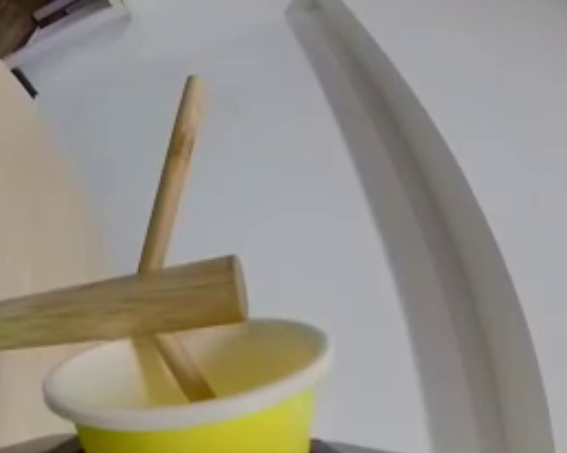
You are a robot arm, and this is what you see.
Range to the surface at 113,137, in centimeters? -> around 105.3 cm
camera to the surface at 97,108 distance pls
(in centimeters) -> around 115.8 cm
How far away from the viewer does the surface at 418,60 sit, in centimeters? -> around 85.1 cm
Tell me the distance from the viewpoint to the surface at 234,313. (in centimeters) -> around 9.8 cm
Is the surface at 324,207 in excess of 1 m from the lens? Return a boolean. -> false
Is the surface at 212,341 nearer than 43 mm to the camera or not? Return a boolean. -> false
